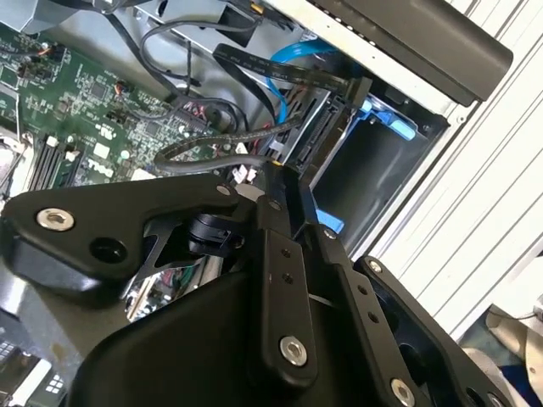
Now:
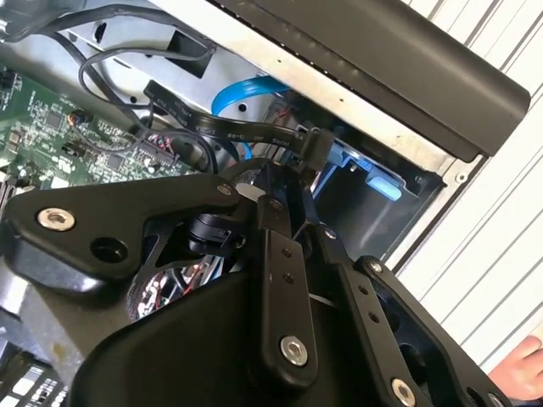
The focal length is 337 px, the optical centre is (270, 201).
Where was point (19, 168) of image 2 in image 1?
[66, 134]
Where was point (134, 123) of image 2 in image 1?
[171, 93]
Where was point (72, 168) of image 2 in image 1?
[113, 135]
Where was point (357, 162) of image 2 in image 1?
[377, 114]
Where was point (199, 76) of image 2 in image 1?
[244, 46]
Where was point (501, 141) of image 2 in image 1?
[491, 89]
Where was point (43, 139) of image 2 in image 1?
[88, 108]
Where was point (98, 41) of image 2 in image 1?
[160, 16]
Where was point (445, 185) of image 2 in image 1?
[449, 125]
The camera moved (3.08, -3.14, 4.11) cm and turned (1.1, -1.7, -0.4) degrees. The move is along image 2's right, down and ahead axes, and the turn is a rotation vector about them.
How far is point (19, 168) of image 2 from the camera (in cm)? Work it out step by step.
In image 1: (66, 134)
Lens distortion: small
With the camera's turn undone = (66, 134) rotated by (-1.1, 1.7, 0.4) degrees = (81, 140)
Disparity in x = 81 − 19 = 62 px
Pixels from centre = 81 − 270 = -189 px
Depth = (focal length × move right − pixels from centre × move ahead) ÷ disparity = (337 × 3.08 − (-189) × 4.11) ÷ 62 = (1037.96 − (-776.79)) ÷ 62 = 1814.75 ÷ 62 = 29.3 cm
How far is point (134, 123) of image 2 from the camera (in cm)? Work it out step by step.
In image 1: (171, 93)
Lens distortion: small
With the camera's turn undone = (171, 93) rotated by (-1.1, 1.7, 0.4) degrees = (183, 100)
Disparity in x = 183 − 134 = 49 px
Pixels from centre = 183 − 270 = -87 px
Depth = (focal length × move right − pixels from centre × move ahead) ÷ disparity = (337 × 3.08 − (-87) × 4.11) ÷ 49 = (1037.96 − (-357.57)) ÷ 49 = 1395.53 ÷ 49 = 28.5 cm
